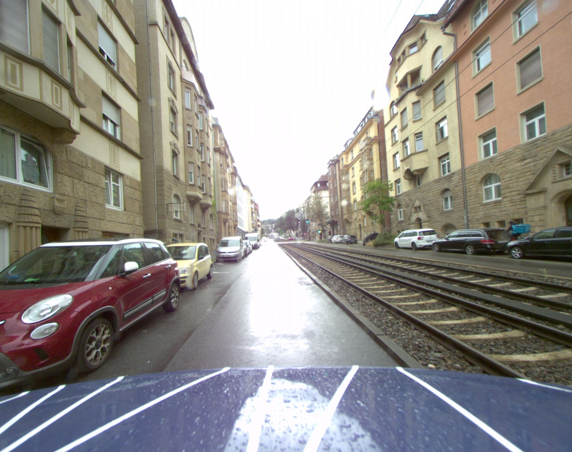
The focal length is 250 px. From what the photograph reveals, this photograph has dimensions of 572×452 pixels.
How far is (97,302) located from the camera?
3026 mm

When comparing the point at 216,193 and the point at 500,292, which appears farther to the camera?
the point at 216,193

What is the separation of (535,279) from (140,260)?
10.4 meters

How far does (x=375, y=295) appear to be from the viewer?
24.4ft

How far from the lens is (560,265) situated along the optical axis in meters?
10.6

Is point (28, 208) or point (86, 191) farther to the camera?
point (86, 191)

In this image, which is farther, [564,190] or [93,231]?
[564,190]

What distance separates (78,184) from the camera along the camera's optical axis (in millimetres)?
8649

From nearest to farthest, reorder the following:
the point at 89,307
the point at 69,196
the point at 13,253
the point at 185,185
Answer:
the point at 89,307
the point at 13,253
the point at 69,196
the point at 185,185

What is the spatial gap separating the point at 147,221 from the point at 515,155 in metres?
24.4

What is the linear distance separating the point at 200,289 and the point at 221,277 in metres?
2.70

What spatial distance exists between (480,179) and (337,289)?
1899 centimetres

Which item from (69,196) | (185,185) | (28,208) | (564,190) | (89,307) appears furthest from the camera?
(185,185)

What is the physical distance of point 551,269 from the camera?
397 inches

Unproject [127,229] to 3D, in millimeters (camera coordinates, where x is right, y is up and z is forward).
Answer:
(-7603, -158, 11533)

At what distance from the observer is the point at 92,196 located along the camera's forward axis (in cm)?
935

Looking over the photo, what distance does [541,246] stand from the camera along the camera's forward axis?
11.5m

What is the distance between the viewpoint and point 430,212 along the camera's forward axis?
86.1 ft

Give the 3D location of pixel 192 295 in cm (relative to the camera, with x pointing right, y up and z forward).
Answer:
(-298, -219, 762)

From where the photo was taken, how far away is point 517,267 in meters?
10.8

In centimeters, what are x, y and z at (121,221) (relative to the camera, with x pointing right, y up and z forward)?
(-761, 19, 1106)

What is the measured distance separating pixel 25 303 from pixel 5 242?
5.62 metres

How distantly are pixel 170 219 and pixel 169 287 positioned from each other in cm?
1283
